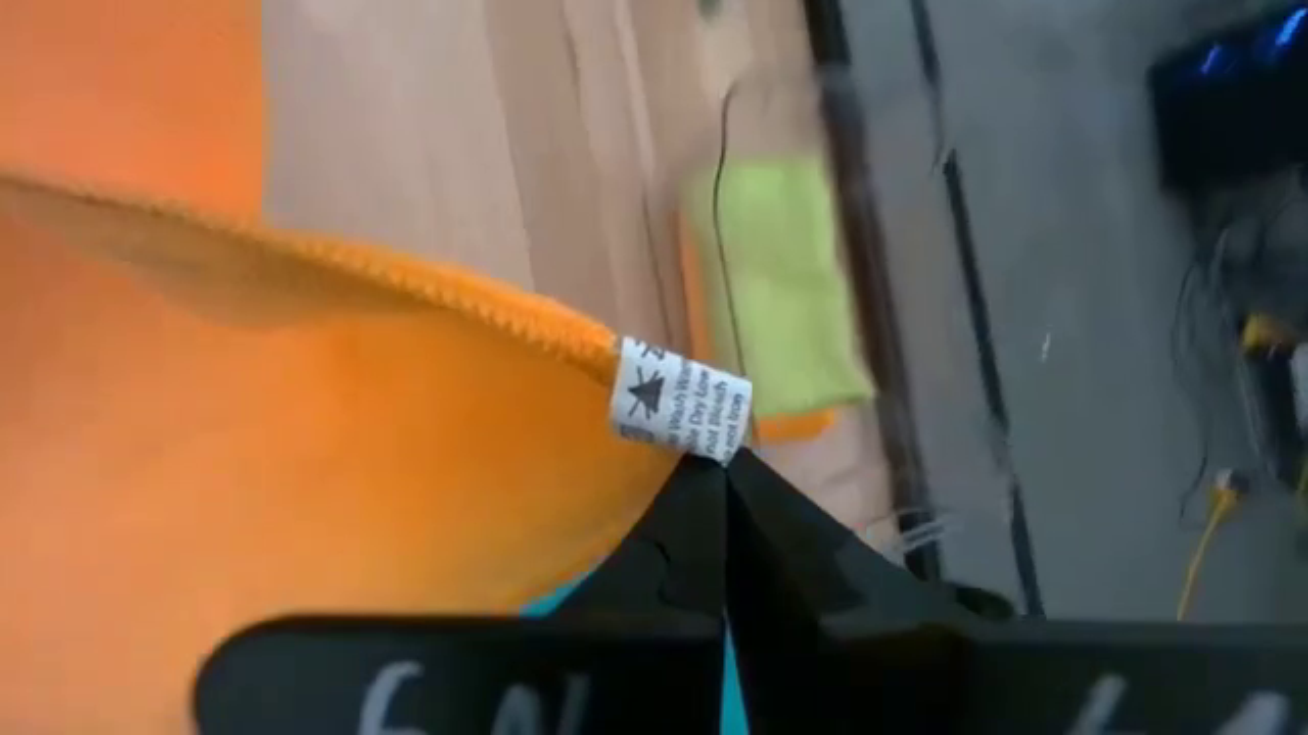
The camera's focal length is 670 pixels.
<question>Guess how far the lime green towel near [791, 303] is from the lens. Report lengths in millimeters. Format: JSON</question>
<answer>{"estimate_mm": 385}</answer>
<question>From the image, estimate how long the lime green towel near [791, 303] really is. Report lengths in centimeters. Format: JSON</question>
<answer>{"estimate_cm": 14.9}</answer>
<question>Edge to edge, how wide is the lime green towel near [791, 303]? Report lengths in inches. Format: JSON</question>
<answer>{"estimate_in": 3.2}</answer>
